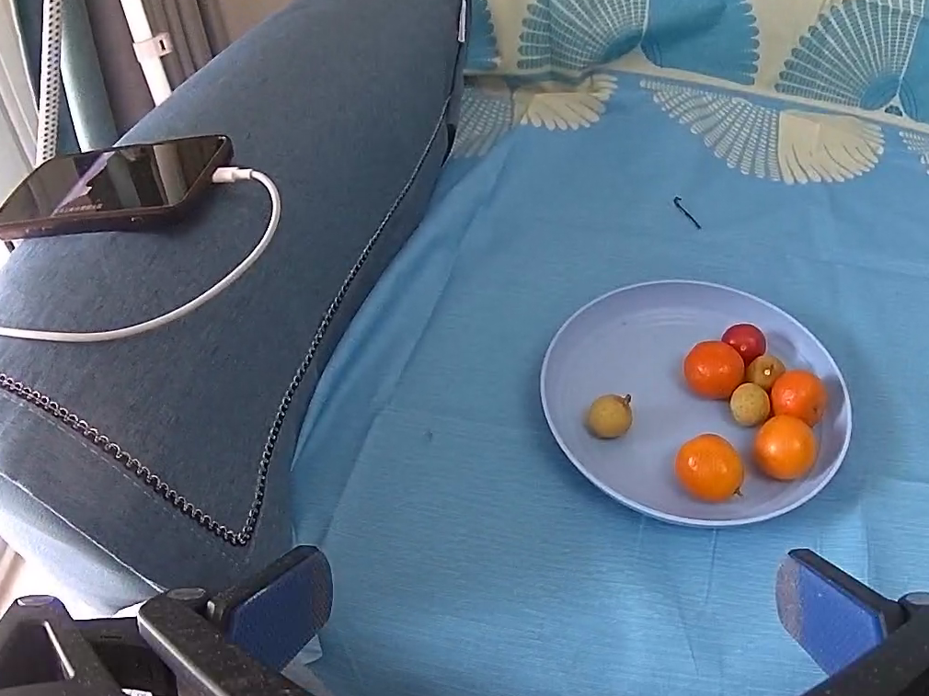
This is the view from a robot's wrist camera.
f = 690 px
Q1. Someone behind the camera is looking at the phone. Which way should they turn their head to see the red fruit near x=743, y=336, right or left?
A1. right

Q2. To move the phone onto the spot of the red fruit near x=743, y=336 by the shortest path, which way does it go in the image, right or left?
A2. right

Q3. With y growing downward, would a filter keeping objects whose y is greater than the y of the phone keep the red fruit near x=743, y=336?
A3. yes

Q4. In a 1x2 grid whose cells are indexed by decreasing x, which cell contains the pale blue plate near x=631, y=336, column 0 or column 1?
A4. column 0

